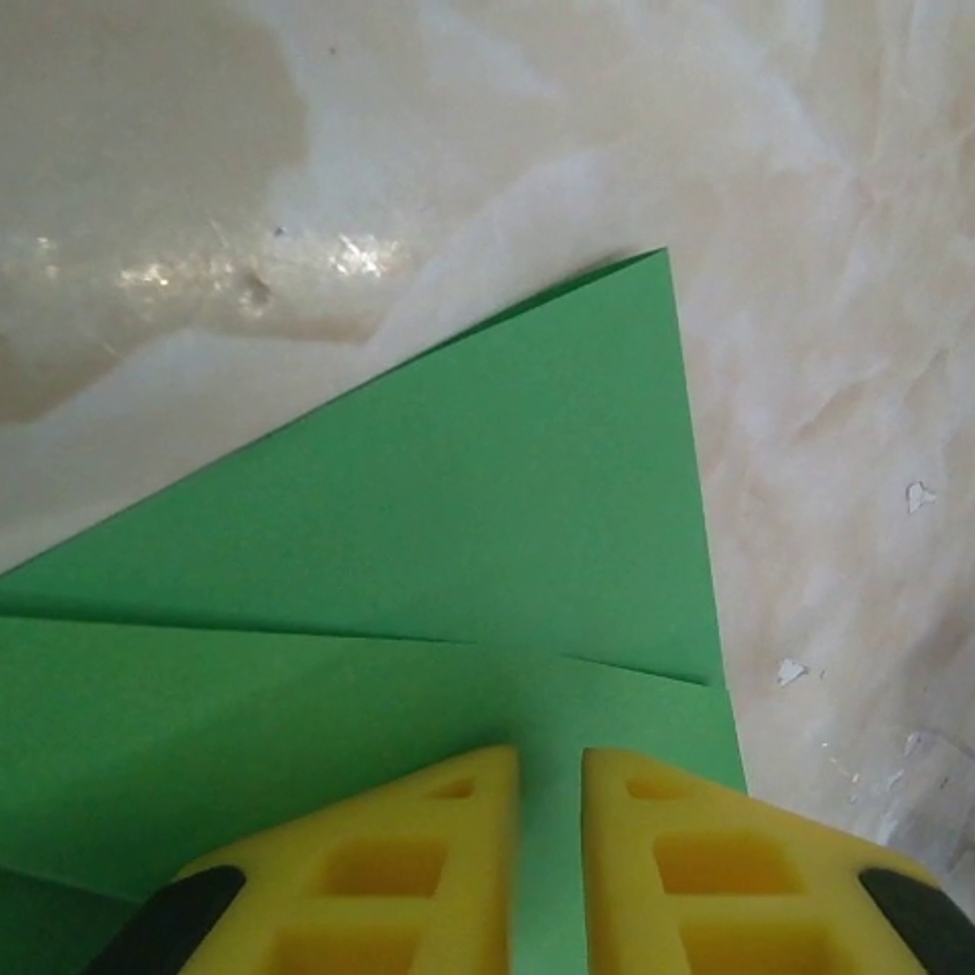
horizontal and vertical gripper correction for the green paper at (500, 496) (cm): 0.5 to the left, 3.5 up
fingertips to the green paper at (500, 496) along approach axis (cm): 0.6
